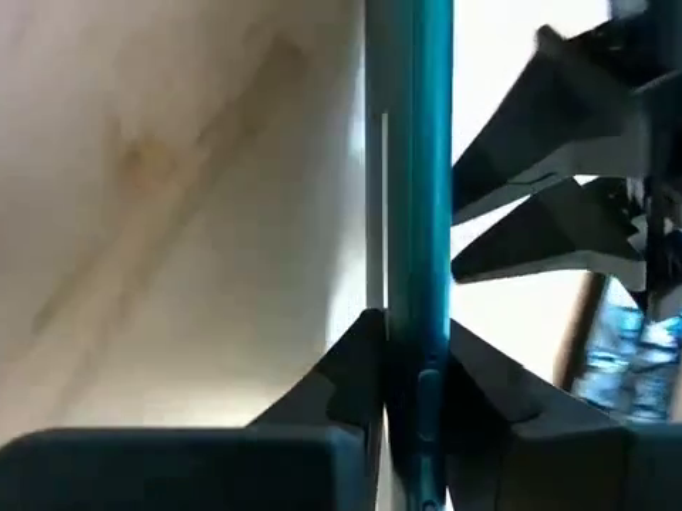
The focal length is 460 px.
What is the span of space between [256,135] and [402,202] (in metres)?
0.09

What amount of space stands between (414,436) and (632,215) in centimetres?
16.6

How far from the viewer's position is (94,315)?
4.72 inches

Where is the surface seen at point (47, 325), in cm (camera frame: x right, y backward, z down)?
(-6.9, -11.3, 1.7)

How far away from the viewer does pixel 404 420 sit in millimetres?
80

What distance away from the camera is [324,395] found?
6.6 cm

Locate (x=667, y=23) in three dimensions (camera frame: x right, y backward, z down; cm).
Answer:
(8.2, -11.0, -5.8)

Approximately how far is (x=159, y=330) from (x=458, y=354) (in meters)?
0.09

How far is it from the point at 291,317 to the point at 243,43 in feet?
0.30

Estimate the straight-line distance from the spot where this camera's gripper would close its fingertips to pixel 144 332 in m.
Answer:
0.07

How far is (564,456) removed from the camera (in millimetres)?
41

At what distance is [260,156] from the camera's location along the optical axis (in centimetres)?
14.7

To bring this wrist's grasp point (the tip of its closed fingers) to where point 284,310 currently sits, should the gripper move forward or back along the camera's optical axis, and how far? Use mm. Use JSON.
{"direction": "forward", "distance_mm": 59}

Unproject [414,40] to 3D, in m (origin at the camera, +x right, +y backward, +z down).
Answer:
(0.011, -0.067, -0.032)

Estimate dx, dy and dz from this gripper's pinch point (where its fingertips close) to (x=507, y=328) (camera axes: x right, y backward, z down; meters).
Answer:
(0.104, -0.220, 0.035)

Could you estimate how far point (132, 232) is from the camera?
12.3 centimetres

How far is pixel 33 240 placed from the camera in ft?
0.35

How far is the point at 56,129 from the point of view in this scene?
106 mm

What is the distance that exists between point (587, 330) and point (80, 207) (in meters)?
0.47

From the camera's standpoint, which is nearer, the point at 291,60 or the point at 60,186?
the point at 60,186

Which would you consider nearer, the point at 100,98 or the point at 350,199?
the point at 100,98

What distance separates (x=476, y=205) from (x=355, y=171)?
49 millimetres

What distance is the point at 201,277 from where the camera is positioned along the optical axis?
0.14 m

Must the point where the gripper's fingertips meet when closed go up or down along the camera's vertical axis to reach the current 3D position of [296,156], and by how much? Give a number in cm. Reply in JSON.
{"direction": "up", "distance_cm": 5.1}

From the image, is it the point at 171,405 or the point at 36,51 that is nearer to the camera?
the point at 36,51

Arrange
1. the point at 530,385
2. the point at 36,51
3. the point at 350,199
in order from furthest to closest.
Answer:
the point at 350,199
the point at 36,51
the point at 530,385

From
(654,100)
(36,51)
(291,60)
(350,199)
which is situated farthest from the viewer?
(350,199)
